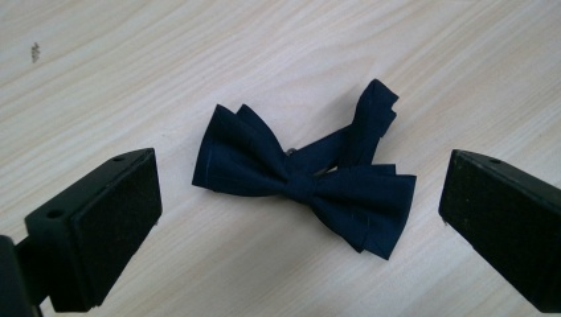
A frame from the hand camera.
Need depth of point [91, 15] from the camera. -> 20.7 cm
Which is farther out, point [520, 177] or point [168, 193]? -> point [168, 193]
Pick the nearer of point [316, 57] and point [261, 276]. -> point [261, 276]
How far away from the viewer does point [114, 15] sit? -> 20.7 cm
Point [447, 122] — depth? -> 18.5 cm
